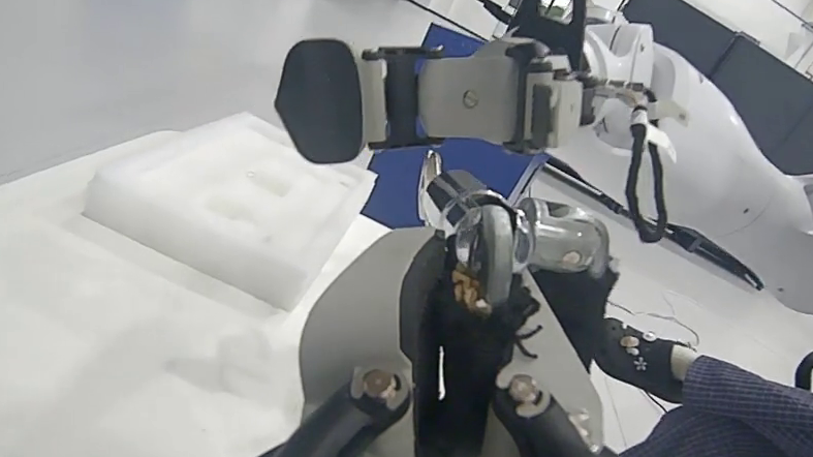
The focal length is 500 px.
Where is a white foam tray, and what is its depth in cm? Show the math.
Position in the image: (226, 196)
Edge pixels: (142, 153), (336, 246)
Apparent span = √((336 − 142)² + (246 − 153)²) = 215 px
Physical span ≈ 20.4 cm
Distance from the camera = focal length × physical span ÷ apparent span = 500 × 20.4 ÷ 215 = 47.4 cm
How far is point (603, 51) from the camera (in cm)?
30.0
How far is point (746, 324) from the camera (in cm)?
337.2
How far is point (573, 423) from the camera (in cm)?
8.6
